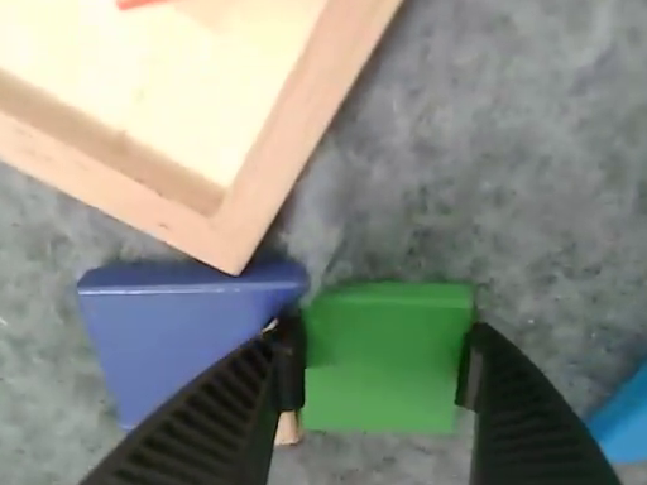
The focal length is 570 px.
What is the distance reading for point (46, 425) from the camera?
14.4 centimetres

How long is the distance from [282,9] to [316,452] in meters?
0.102

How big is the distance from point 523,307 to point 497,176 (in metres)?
0.030

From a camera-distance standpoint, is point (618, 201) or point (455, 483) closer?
point (618, 201)

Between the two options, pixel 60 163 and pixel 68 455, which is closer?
pixel 60 163

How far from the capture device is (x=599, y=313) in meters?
0.116

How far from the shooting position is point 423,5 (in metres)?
0.093

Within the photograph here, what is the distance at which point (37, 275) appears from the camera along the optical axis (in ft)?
0.407

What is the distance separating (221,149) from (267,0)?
0.090 ft

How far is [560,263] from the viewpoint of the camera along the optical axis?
0.112 metres

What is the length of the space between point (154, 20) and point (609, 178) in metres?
0.085

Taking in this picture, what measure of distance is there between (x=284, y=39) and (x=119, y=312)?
0.063 metres

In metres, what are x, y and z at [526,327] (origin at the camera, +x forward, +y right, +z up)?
(0.119, 0.043, -0.018)

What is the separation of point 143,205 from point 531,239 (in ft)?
0.244

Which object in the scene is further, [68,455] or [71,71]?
[68,455]

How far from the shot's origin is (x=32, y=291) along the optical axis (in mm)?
126

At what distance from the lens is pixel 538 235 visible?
11.0cm

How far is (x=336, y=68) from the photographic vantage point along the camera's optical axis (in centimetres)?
9.4

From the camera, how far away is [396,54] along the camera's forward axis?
0.097 m

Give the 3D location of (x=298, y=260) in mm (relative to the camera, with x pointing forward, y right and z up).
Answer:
(117, -5, -4)

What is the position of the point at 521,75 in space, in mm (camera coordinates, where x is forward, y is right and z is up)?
(96, 34, 29)
